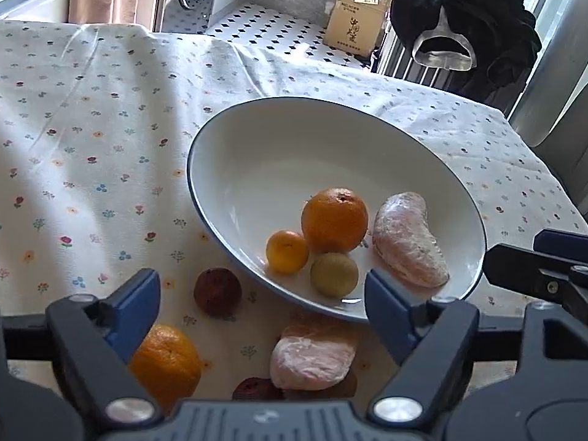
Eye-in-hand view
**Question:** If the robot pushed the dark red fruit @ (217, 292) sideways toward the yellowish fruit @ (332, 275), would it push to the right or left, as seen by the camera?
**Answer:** right

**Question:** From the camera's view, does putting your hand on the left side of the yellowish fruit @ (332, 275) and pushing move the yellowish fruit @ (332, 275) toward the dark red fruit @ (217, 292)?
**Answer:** no

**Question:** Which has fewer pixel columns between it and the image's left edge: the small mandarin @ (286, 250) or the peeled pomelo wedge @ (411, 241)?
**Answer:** the small mandarin

